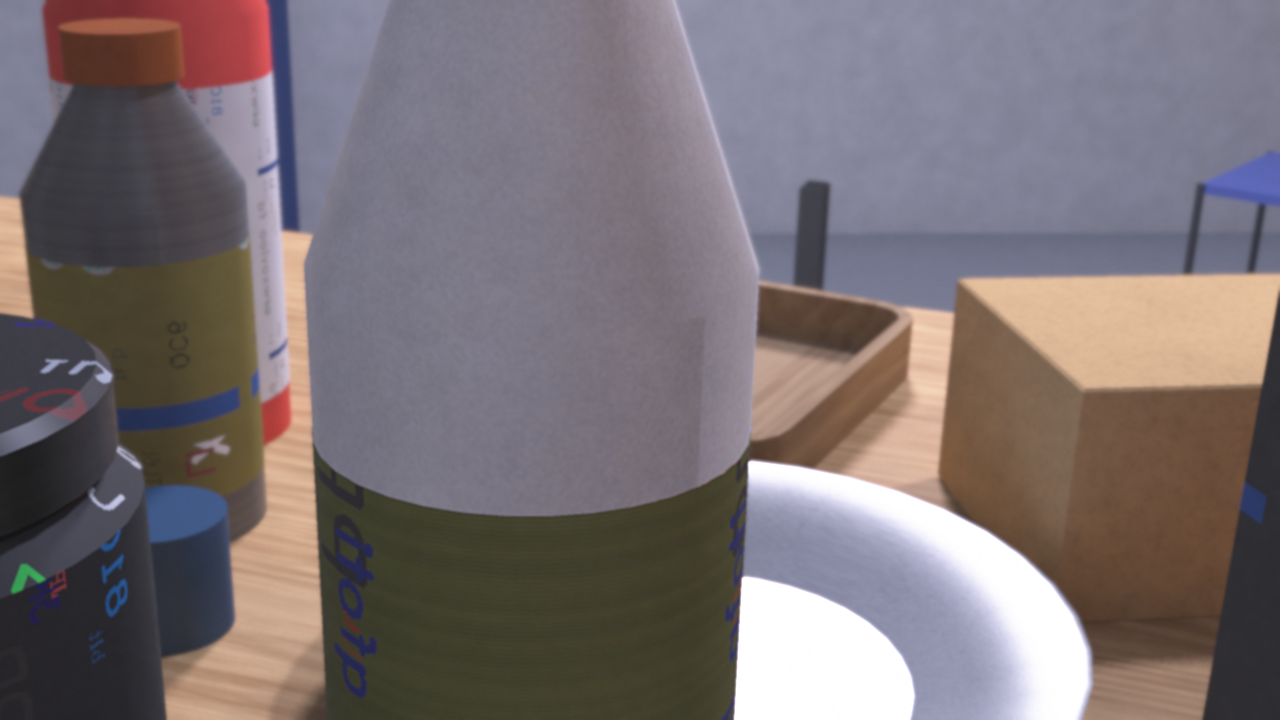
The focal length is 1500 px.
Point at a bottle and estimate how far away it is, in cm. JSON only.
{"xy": [152, 260], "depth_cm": 38.1}
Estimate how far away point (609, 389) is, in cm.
17.5
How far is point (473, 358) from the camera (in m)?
0.17
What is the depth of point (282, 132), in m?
3.43
